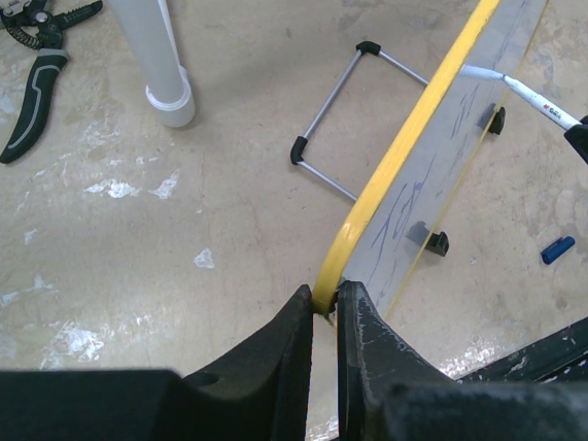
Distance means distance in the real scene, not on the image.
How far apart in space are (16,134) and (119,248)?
0.12 m

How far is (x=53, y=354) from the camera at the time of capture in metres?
0.36

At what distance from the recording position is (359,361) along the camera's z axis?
0.09 meters

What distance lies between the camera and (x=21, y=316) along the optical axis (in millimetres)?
367

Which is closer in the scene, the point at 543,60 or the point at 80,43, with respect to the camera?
the point at 80,43

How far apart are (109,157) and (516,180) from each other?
39.1 cm

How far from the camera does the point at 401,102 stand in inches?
17.34

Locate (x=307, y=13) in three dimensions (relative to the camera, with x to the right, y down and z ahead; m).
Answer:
(0.014, -0.208, 0.444)

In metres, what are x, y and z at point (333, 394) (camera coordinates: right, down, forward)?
(0.035, 0.150, 0.382)

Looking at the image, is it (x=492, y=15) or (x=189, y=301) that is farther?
(x=189, y=301)

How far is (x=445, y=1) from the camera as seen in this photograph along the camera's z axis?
0.47 metres

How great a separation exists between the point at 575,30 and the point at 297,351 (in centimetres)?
57.7

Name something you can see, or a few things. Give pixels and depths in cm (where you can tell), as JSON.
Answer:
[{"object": "wire stand", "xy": [331, 97]}, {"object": "blue marker cap", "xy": [557, 249], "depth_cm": 42.3}]

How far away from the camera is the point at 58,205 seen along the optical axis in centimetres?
38.4

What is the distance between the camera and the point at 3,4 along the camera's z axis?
408mm

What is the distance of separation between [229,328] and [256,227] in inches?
3.49

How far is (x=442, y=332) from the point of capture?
15.85 inches

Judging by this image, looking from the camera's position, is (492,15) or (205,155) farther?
(205,155)
